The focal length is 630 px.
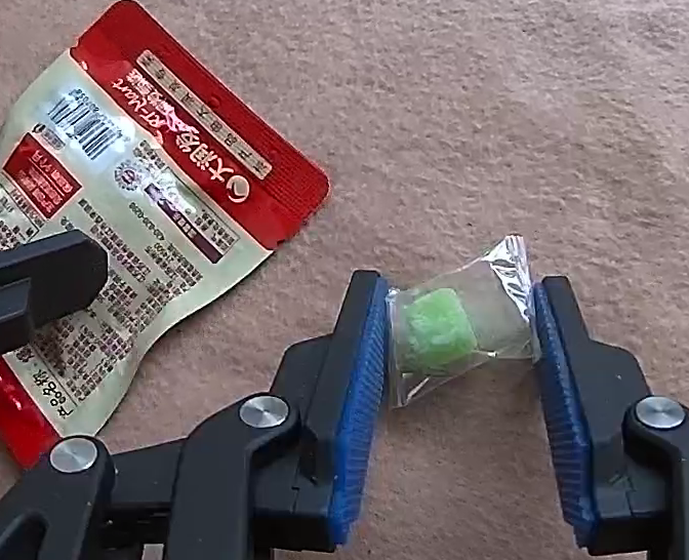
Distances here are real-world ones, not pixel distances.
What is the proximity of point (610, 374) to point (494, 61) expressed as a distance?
95 millimetres

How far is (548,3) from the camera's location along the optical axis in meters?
0.155

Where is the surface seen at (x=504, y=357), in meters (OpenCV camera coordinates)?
(0.032, 0.016, 0.125)

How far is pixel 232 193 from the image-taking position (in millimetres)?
144

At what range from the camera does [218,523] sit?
0.069 metres

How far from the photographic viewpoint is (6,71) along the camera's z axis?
19.4 cm

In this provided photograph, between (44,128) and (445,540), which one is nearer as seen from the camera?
(445,540)

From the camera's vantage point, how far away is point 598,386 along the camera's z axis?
0.088 metres

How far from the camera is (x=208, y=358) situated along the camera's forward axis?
0.138 m

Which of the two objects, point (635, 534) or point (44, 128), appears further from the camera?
point (44, 128)

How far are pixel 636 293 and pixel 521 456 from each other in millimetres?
42

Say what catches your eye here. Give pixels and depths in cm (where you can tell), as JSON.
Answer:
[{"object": "clear wrapper", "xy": [440, 331]}, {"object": "packet", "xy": [173, 152], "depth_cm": 14.3}]

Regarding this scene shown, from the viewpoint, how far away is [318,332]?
13.6 cm

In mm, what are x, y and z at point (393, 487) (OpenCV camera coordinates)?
(8, 41, 119)

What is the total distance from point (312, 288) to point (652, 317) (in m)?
0.073

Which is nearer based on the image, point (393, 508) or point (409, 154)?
point (393, 508)

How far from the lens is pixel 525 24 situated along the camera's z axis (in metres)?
0.155

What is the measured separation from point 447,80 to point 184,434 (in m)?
0.106
